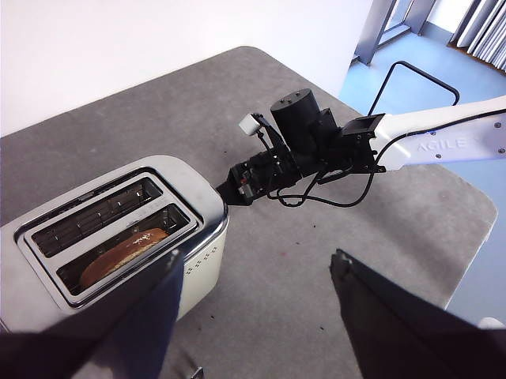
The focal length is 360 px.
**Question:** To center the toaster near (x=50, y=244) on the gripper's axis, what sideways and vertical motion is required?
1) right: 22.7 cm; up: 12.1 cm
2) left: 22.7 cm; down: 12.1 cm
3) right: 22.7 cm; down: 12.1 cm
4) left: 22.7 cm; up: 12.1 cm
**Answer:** 2)

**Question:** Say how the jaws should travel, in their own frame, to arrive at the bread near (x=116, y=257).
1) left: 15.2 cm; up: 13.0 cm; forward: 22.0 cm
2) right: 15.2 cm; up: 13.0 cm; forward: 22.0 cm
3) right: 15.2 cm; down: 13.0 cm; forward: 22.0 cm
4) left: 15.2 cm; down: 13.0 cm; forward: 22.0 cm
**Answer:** 4)

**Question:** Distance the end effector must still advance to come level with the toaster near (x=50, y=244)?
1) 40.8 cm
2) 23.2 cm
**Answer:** 2)

